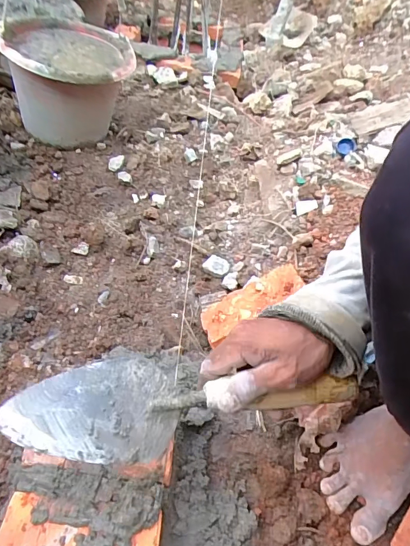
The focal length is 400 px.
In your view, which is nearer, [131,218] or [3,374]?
[3,374]

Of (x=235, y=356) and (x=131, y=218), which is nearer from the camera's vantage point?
(x=235, y=356)

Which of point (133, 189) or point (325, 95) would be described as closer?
point (133, 189)

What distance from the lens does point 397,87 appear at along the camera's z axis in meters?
1.21

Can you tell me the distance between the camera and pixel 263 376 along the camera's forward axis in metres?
0.32

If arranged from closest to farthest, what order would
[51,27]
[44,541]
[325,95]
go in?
[44,541] < [51,27] < [325,95]

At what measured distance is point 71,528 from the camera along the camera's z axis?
1.232 ft

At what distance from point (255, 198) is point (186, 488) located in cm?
54.4

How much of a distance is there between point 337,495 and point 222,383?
0.25 metres

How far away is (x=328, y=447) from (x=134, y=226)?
487 millimetres

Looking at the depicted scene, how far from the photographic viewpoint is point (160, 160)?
2.923 ft

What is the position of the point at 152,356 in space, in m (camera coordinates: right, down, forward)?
(-0.073, 0.118, 0.559)

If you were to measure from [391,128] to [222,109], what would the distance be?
467 millimetres

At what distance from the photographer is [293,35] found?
1491 millimetres

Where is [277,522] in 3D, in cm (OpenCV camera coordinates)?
(8.1, 28.1, 44.5)

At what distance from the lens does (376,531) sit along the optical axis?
447 mm

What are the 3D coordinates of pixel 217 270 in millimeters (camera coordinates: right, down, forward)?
(21, -4, 676)

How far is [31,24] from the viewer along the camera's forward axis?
2.817ft

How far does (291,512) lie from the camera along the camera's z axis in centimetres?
44.8

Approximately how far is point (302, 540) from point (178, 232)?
20.27 inches

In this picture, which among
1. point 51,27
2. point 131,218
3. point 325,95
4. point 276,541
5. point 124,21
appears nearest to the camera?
point 276,541

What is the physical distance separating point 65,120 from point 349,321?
742 mm

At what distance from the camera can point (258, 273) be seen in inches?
26.60
